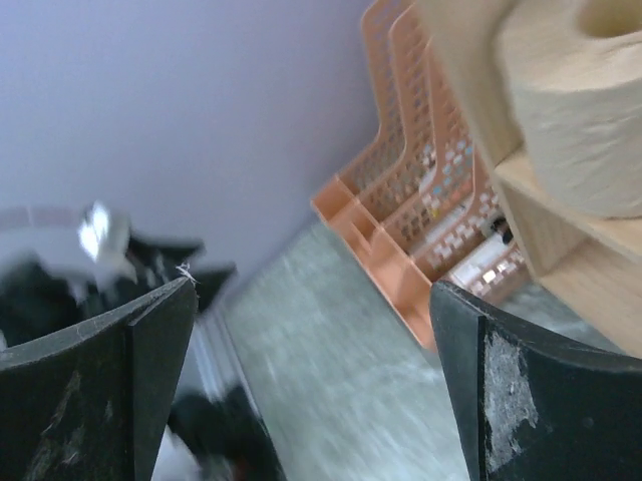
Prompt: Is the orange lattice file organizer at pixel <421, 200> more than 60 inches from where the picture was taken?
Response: no

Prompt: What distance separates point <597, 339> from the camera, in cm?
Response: about 44.8 centimetres

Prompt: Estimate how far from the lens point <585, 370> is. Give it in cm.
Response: about 6.4 centimetres

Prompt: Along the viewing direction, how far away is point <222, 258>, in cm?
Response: about 78.4 centimetres

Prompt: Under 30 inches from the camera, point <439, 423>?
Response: yes

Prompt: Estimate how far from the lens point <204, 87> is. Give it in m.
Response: about 0.598 metres

